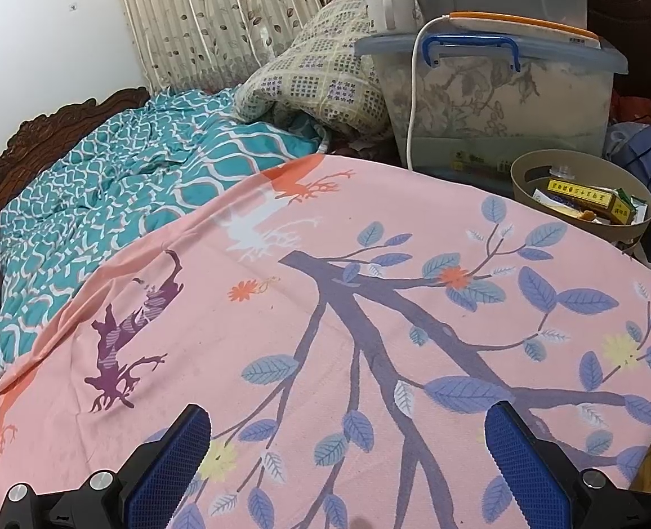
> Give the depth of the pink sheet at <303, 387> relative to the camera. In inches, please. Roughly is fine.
9 inches
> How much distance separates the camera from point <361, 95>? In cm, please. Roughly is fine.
63 centimetres
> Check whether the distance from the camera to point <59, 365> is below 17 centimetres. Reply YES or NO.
NO
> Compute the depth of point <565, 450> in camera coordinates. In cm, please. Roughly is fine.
14 centimetres
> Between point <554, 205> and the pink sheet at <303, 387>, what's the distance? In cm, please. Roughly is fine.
38 centimetres
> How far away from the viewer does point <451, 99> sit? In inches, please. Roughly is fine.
20 inches
